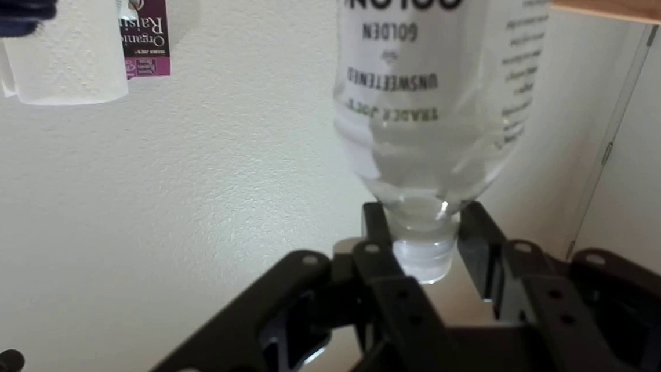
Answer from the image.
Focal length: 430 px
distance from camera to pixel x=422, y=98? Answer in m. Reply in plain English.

The camera sees pixel x=422, y=98 at a depth of 0.12 m.

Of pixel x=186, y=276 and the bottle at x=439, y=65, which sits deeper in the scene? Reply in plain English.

For pixel x=186, y=276 versus the bottle at x=439, y=65, the deeper object is pixel x=186, y=276.

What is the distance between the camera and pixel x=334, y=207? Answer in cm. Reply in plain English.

Pixel x=334, y=207 appears at a camera distance of 141 cm.

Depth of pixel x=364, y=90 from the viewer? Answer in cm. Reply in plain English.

Pixel x=364, y=90 is at a depth of 12 cm.

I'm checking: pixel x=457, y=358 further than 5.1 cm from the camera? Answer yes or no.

Yes

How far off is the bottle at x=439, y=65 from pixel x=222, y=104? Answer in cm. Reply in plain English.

The straight-line distance between pixel x=222, y=104 and the bottle at x=439, y=65 is 103 cm.

